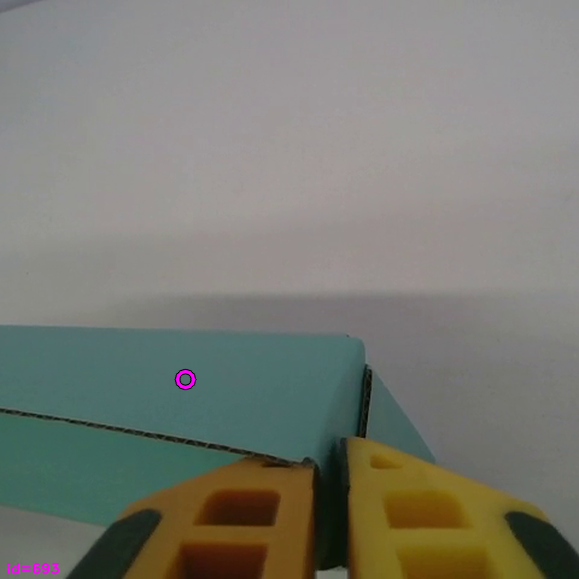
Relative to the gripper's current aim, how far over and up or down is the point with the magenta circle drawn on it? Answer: left: 3.5 cm and up: 0.7 cm
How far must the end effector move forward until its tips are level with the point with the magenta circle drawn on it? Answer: about 2.0 cm
